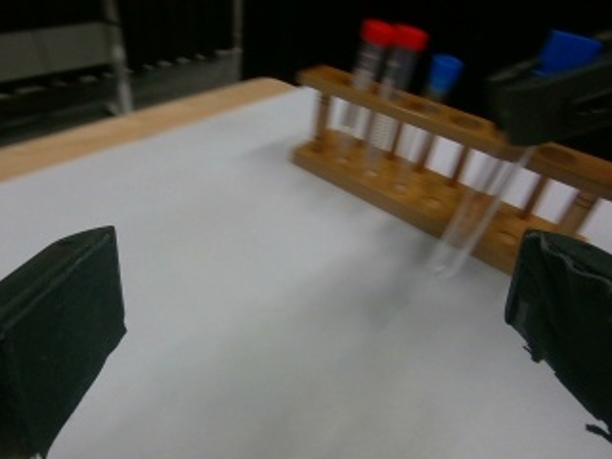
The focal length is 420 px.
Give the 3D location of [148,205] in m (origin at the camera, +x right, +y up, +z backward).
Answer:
(-0.125, 0.019, -0.321)

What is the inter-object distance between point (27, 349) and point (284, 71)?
1417 mm

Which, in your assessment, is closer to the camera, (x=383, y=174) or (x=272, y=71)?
(x=383, y=174)

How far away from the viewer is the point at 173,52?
2247 mm

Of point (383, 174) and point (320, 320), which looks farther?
point (383, 174)

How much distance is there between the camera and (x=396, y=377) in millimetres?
230

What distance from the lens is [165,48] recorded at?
219.6cm

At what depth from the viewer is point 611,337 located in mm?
69

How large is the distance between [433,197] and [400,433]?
7.79 inches

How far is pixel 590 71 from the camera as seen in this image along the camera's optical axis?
148mm

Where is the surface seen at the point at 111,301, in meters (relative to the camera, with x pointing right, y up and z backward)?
(-0.039, -0.015, -0.082)

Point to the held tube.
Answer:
(475, 217)

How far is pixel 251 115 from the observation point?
0.469 meters

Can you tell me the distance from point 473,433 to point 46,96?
218.7 cm

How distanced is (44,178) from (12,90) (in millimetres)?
1898

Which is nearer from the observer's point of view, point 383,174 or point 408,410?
point 408,410

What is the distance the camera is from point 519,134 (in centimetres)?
16.0

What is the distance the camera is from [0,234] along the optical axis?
0.276 metres
